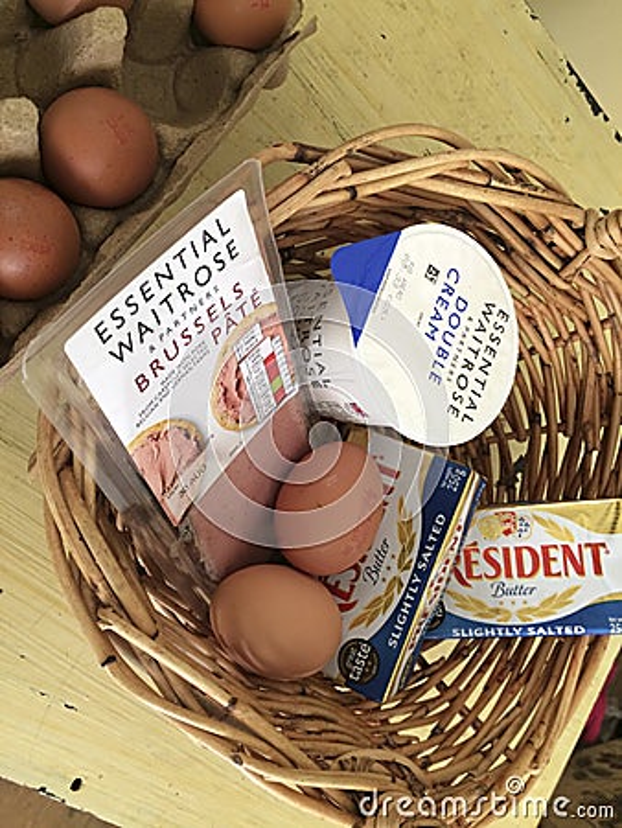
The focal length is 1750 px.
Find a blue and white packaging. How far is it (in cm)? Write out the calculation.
Position in the image: (411, 335)
Opposite edges: (287, 287), (514, 374)
Span in the image = √((514 − 287)² + (374 − 287)²) = 243 px
Real span ≈ 10.6 cm
Distance from the camera = focal length × real span / span in the image = 1750 × 10.6 / 243 = 76.3 cm
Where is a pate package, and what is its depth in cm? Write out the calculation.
Position in the image: (175, 354)
Opposite edges: (102, 486), (260, 173)
Span in the image = √((260 − 102)² + (486 − 173)²) = 351 px
Real span ≈ 13.9 cm
Distance from the camera = focal length × real span / span in the image = 1750 × 13.9 / 351 = 69.3 cm
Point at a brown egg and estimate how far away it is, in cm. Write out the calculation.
Position in the image: (330, 508)
Opposite edges: (306, 571), (354, 444)
Span in the image = √((354 − 306)² + (571 − 444)²) = 136 px
Real span ≈ 5.9 cm
Distance from the camera = focal length × real span / span in the image = 1750 × 5.9 / 136 = 75.9 cm
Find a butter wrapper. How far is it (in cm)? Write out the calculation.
Position in the image: (400, 565)
Opposite edges: (363, 694), (435, 455)
Span in the image = √((435 − 363)² + (694 − 455)²) = 250 px
Real span ≈ 11.1 cm
Distance from the camera = focal length × real span / span in the image = 1750 × 11.1 / 250 = 77.7 cm
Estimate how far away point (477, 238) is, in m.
0.78
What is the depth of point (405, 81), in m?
0.86
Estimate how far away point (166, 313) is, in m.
0.68
